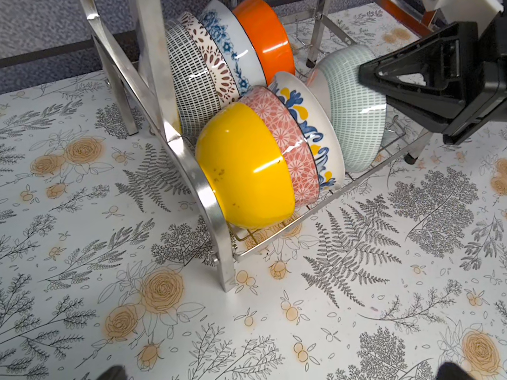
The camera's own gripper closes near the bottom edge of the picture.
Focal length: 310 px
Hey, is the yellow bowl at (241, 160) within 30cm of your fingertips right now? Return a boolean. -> True
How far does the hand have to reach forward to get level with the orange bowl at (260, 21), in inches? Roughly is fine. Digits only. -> 12
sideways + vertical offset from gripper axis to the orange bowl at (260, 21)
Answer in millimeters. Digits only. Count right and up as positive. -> (-19, 96)
